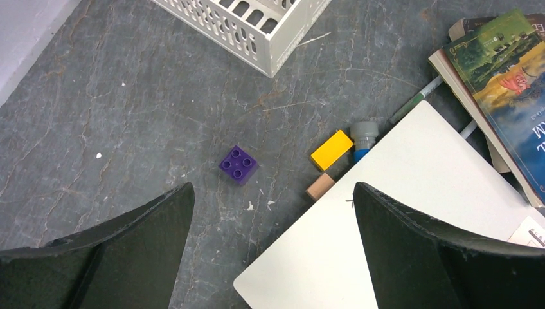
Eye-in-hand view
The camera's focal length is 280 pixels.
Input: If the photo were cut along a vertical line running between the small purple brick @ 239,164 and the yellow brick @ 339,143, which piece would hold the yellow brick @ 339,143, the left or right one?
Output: right
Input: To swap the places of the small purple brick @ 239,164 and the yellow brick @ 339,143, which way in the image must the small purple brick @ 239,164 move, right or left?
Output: right
